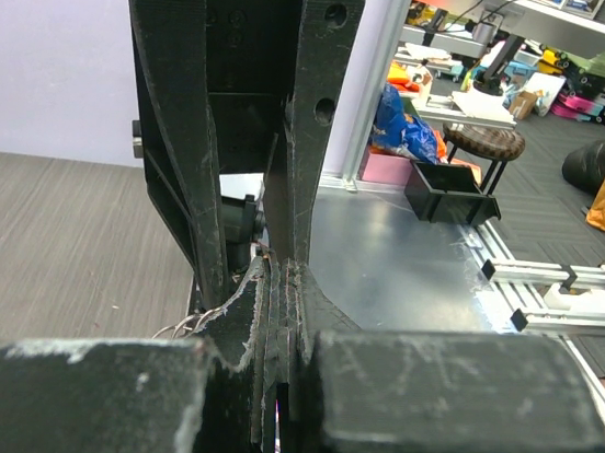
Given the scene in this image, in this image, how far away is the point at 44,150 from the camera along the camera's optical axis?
0.825m

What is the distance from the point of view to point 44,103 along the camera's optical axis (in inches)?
30.32

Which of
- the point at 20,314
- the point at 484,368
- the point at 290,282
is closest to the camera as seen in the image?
the point at 484,368

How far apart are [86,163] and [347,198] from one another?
52.3 cm

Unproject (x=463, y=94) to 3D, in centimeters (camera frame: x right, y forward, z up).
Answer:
(52.2, 140.1, 43.1)

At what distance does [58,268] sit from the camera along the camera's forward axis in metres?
0.604

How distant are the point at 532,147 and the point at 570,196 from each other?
752 mm

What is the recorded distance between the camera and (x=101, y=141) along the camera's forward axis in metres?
0.826

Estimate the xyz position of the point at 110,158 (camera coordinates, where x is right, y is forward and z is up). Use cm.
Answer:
(-38.7, 84.8, 13.8)

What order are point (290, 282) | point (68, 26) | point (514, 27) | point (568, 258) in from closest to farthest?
point (290, 282) → point (68, 26) → point (514, 27) → point (568, 258)

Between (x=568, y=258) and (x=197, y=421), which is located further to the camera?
(x=568, y=258)

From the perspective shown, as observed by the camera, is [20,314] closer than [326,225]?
Yes

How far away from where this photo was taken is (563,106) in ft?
14.295

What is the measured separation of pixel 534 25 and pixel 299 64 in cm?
88.7

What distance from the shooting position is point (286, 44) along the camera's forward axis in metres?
0.155

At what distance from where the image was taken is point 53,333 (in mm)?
525

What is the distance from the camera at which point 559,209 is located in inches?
110.63

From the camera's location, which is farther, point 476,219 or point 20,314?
point 476,219

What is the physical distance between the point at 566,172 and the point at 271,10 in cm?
363.3

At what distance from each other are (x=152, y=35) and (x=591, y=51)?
3.186ft

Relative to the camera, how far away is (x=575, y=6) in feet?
14.285

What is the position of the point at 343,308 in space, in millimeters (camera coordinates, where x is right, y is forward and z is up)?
(61, 649, -122)

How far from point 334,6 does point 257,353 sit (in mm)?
116
